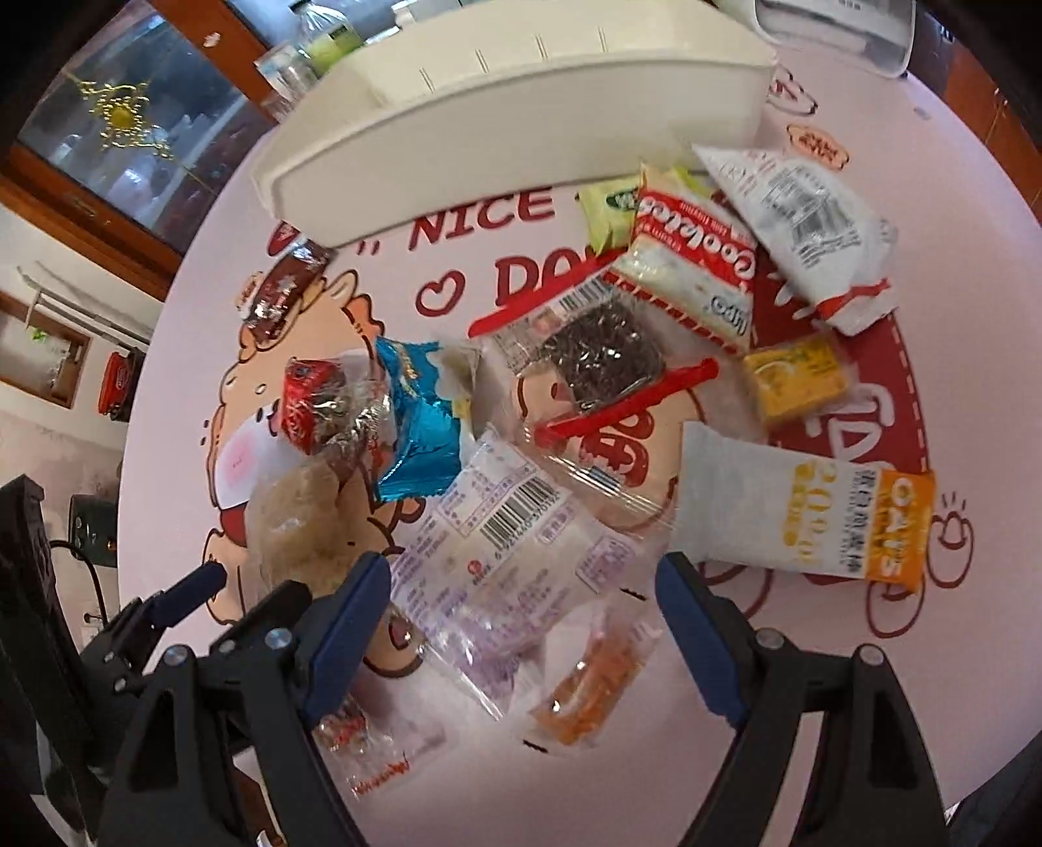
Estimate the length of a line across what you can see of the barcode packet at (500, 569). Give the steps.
True size ≈ 5.8 cm
Opposite edges: (428, 502), (557, 621)
Size in pixels = √((557 − 428)² + (621 − 502)²) = 176 px
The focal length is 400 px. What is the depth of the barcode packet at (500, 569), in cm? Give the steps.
Distance = focal length × true size / size in pixels = 400 × 5.8 / 176 = 13.2 cm
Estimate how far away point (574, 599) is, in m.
0.120
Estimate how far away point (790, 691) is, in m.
0.052
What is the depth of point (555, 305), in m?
0.179
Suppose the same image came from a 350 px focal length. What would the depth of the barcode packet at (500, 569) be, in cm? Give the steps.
Distance = focal length × true size / size in pixels = 350 × 5.8 / 176 = 11.5 cm
